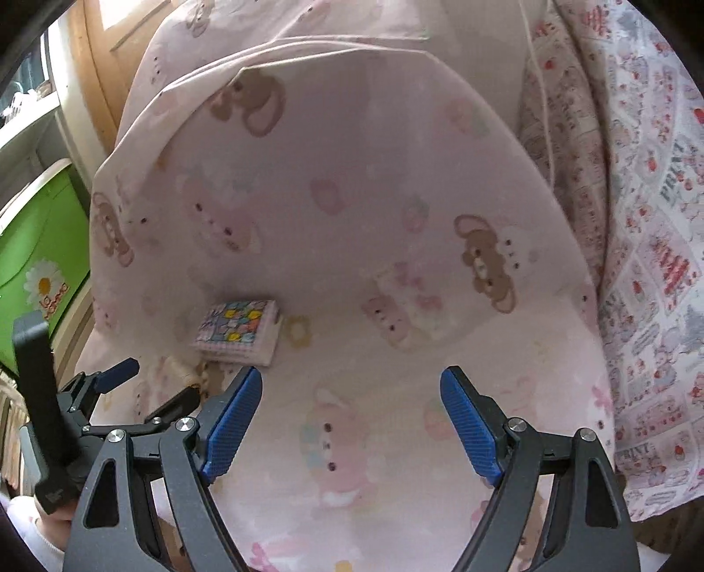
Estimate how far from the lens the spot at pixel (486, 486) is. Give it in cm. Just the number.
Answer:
12.1
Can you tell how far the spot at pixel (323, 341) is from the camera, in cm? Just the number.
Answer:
21.8
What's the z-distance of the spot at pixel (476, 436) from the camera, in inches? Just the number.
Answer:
2.8
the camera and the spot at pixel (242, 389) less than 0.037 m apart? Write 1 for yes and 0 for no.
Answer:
0
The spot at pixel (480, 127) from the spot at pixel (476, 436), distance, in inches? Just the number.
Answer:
7.1
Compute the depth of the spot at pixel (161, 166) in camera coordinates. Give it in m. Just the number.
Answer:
0.142
